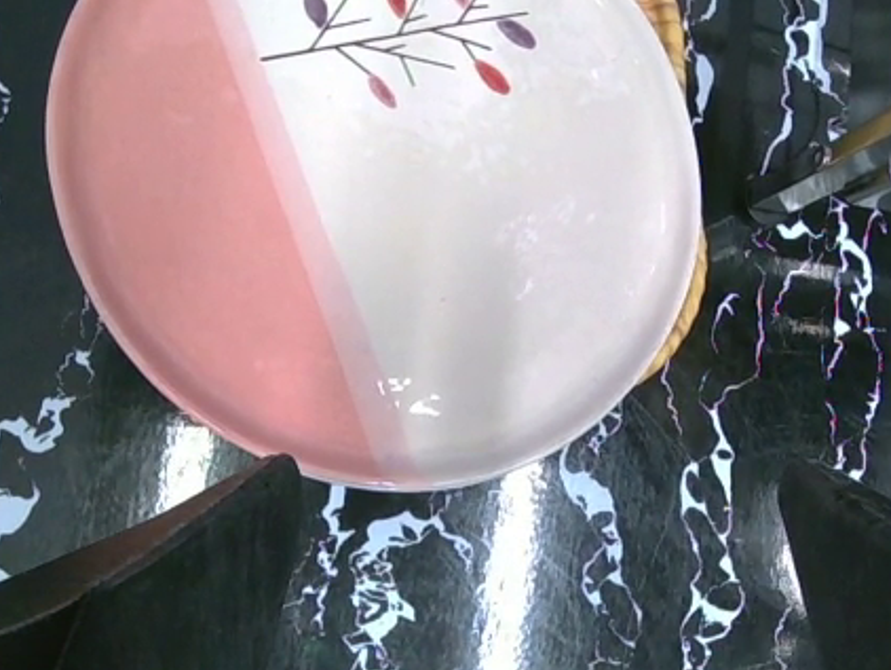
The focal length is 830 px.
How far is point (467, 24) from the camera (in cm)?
27.9
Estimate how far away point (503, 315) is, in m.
0.275
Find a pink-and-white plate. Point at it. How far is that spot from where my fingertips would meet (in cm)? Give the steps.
Where the fingertips would meet: at (547, 482), depth ≈ 14.9 cm
Pink-and-white plate: at (374, 155), depth ≈ 26.6 cm
Forward = object depth − fingertip depth = 26.6 − 14.9 = 11.7 cm
Right of the fingertips ≈ -5.8 cm
Down from the fingertips ≈ -9.0 cm
Straight-line distance = √(forward² + right² + down²) = √(11.7² + (-5.8)² + (-9.0)²) = 15.9 cm
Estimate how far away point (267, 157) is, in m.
0.255
